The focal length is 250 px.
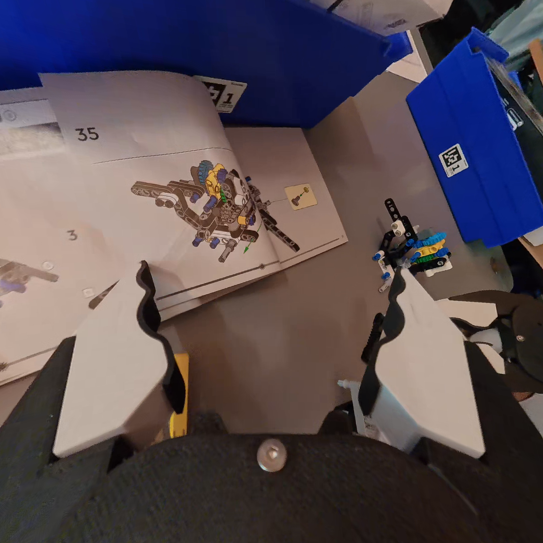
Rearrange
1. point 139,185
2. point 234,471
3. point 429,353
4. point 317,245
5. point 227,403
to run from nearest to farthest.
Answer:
point 234,471 < point 429,353 < point 139,185 < point 227,403 < point 317,245

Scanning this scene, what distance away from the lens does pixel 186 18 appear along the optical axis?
0.124 metres

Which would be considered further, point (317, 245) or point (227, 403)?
point (317, 245)

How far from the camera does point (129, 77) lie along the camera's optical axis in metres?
0.143

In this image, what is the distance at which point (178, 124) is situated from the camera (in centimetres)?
15.5

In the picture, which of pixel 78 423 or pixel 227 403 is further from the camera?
pixel 227 403

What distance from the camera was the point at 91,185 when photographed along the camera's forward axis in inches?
5.33

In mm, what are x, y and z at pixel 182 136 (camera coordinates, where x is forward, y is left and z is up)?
(155, 52, 80)

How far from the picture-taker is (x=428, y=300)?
0.320ft

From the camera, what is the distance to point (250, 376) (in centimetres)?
17.7

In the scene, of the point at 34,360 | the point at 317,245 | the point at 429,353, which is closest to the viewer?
the point at 429,353

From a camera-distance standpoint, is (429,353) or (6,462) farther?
(429,353)

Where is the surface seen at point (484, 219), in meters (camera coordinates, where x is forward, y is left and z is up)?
(0.393, -0.335, 0.080)

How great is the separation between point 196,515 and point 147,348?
0.048m

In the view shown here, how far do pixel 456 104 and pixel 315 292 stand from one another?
38.5cm

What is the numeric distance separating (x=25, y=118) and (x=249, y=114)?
146mm

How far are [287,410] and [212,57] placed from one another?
0.234 m

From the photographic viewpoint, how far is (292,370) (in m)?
0.197

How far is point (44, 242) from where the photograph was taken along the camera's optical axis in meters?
0.125

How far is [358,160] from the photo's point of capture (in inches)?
12.40

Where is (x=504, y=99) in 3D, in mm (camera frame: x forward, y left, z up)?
(373, -341, 249)

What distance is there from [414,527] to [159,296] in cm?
13.9

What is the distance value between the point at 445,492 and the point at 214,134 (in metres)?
0.189
